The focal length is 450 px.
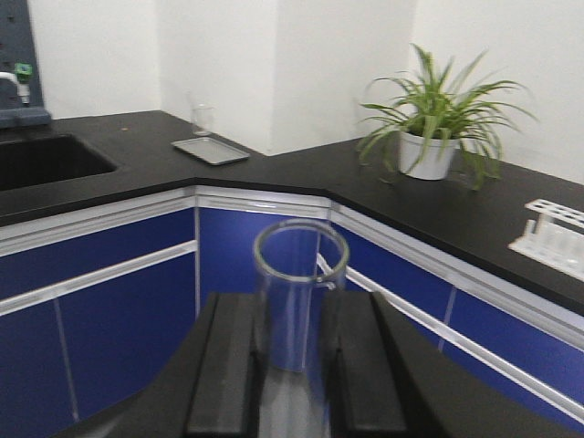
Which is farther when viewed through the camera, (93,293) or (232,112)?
(232,112)

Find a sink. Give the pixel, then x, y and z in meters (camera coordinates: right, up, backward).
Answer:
[41, 160], at (-0.781, 0.140, -1.422)

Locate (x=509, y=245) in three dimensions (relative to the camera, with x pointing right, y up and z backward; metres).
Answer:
(0.467, -0.088, -0.971)

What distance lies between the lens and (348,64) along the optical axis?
1.51m

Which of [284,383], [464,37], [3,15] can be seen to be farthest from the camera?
[464,37]

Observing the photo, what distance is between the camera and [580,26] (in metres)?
1.31

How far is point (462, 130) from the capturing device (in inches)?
49.60

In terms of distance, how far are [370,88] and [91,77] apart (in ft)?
3.32

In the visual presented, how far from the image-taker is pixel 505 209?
3.804 ft

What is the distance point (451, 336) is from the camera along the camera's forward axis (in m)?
1.04

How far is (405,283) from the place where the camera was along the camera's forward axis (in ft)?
3.63

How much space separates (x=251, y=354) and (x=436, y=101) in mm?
1312

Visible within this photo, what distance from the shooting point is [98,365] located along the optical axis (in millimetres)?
1219

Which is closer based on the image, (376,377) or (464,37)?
(376,377)

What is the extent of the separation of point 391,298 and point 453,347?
175mm

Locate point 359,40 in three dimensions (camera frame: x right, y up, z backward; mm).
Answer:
(227, 550, -1513)

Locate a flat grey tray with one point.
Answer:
[212, 151]

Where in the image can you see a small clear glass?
(202, 119)

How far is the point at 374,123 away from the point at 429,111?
45.3 cm

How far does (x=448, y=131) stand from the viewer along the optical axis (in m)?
1.18

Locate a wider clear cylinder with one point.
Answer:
(300, 260)
